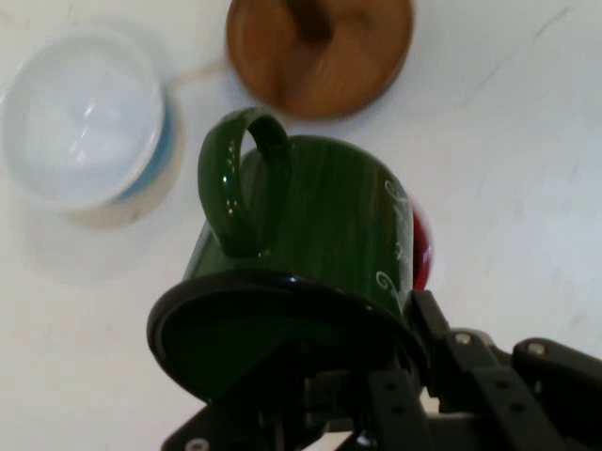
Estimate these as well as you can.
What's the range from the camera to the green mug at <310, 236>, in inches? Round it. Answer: around 6 inches
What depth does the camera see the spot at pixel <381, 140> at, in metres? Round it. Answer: around 0.43 metres
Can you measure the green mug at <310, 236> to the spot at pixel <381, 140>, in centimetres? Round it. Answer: around 30 centimetres
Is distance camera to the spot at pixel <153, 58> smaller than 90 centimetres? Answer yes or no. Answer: yes
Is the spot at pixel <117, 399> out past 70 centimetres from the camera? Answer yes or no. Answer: no
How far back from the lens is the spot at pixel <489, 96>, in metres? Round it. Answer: around 0.41 metres
